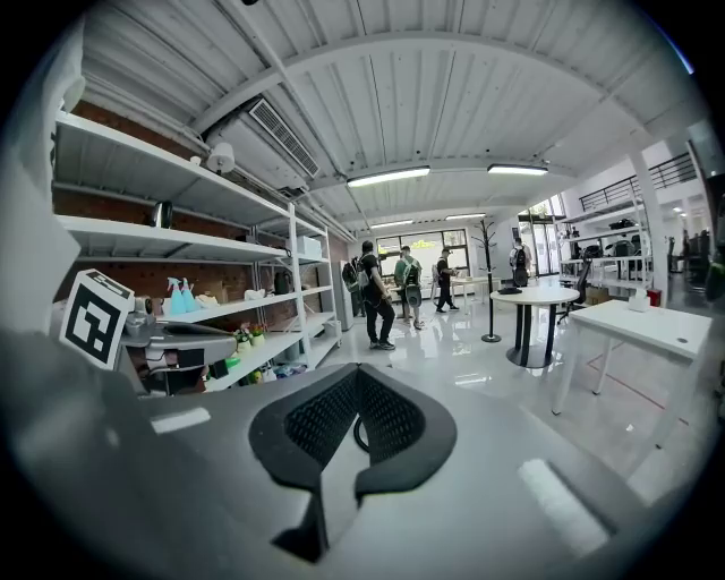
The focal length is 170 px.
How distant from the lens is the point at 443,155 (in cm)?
213.4

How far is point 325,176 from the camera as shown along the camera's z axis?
255.2cm

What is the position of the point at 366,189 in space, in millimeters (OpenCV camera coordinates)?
(96, -2035, 3225)

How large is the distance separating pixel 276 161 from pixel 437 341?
3234mm

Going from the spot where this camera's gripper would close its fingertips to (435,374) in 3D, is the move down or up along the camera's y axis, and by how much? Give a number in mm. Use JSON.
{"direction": "down", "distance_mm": 839}

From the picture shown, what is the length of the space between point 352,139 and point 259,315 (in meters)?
2.480

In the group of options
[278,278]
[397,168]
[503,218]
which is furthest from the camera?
[503,218]

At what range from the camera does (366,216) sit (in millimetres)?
4371

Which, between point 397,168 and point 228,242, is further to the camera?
point 397,168

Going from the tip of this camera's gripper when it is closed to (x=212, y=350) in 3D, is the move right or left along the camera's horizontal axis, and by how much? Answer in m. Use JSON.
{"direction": "left", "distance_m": 0.159}

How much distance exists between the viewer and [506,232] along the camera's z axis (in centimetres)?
465.6

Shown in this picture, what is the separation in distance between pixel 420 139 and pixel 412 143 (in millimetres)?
120

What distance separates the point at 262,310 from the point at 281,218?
3.586 feet

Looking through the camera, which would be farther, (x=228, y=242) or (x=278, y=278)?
(x=278, y=278)

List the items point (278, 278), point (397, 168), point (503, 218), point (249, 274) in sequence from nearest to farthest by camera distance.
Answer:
point (278, 278), point (249, 274), point (397, 168), point (503, 218)

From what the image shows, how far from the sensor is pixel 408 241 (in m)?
5.833

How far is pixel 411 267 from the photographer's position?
3481 millimetres

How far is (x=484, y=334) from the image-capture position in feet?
7.524

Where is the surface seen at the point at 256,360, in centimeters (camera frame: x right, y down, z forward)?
(-75.4, 51.7, 106.4)

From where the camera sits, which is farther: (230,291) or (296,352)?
(296,352)

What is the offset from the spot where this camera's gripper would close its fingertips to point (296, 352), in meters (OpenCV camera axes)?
(-0.796, 0.732, 1.846)

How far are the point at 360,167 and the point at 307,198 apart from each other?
1.021m

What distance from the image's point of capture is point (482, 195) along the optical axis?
346.7 centimetres

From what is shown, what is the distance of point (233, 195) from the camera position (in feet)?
3.367

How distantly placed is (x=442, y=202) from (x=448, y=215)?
1.953 ft

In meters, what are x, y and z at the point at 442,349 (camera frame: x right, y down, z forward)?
(1.100, 0.829, 2.143)

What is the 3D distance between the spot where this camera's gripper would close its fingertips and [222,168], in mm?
1652
